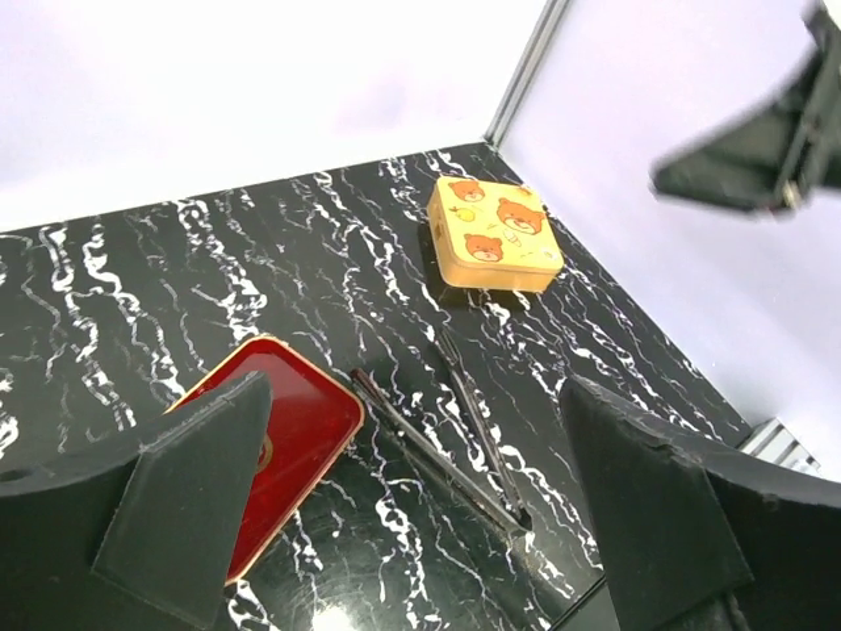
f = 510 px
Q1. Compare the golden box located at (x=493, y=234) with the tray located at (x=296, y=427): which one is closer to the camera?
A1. The tray

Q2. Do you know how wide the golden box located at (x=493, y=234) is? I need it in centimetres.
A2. Around 19.7 cm

